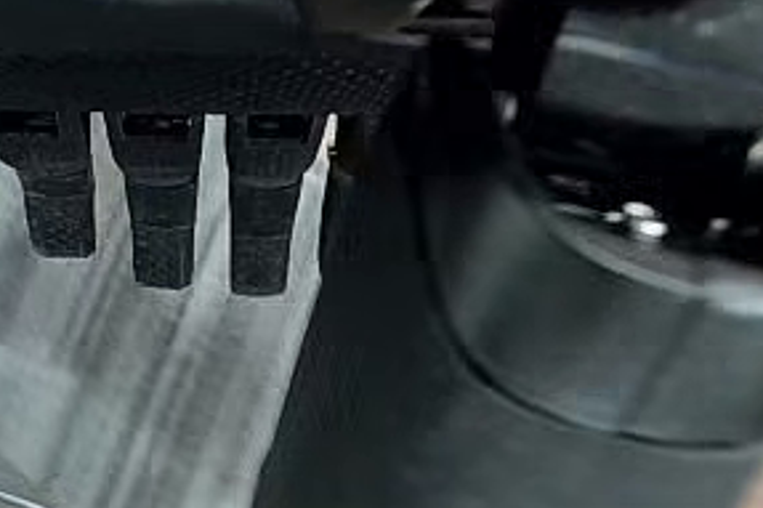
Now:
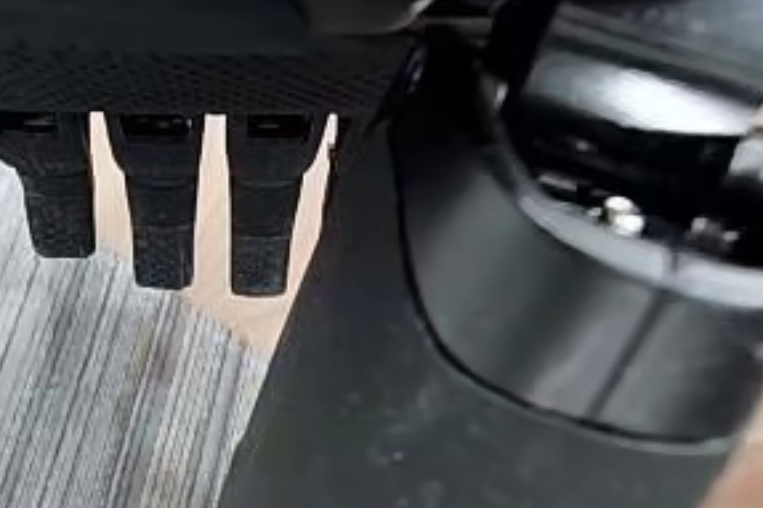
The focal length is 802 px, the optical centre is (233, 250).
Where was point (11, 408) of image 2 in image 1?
out of view
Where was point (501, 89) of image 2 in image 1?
on the gripper
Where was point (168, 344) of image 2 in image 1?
hidden
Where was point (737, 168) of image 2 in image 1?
on the gripper
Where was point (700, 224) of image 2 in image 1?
on the gripper
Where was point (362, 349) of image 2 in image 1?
on the gripper
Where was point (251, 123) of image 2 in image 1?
on the gripper
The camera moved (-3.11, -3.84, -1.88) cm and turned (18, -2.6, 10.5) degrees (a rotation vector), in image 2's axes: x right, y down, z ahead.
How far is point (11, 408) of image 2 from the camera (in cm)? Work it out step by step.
In image 1: out of view, so can't triangulate
Depth ≈ 59.8 cm
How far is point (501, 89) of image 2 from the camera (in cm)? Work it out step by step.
In image 1: it moves with the camera, so can't triangulate
Depth ≈ 5.7 cm
